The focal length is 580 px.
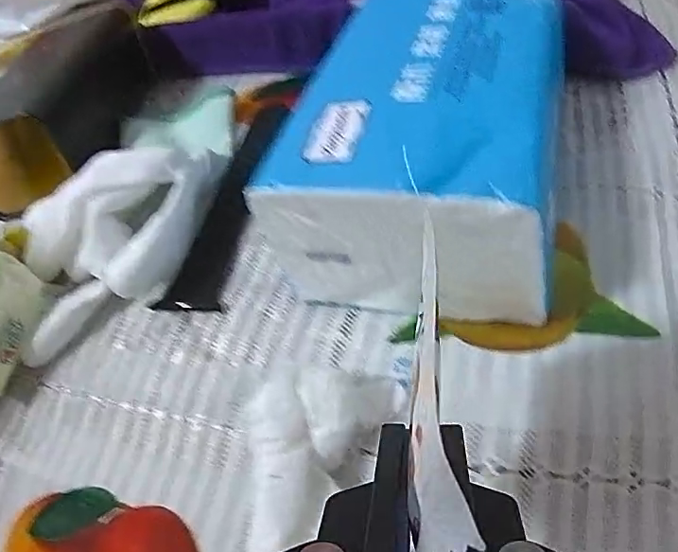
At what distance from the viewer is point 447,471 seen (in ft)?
0.32

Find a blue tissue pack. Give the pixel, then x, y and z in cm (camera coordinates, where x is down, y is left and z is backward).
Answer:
(416, 124), at (-4.5, -2.2, -16.9)

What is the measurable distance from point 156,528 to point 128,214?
0.401 ft

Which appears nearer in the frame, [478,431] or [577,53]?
[478,431]

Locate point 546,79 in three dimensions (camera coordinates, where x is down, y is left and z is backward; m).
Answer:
(-0.067, -0.068, -0.179)

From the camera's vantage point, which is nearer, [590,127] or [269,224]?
[269,224]

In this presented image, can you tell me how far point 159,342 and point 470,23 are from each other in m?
0.17

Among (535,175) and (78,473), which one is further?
(78,473)

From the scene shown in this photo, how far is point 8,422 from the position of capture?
0.21 metres

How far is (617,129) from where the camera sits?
0.23m

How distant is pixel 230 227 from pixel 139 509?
124 millimetres

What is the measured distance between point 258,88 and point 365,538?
0.925ft

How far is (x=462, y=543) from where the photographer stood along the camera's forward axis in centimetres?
8.1

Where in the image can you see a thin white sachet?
(425, 404)

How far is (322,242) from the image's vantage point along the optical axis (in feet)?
0.60

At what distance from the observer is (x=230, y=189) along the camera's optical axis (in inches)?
10.42

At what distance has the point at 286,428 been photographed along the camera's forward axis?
165mm

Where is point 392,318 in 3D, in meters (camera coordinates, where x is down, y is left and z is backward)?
(0.015, -0.018, -0.198)

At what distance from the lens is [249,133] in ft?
0.95
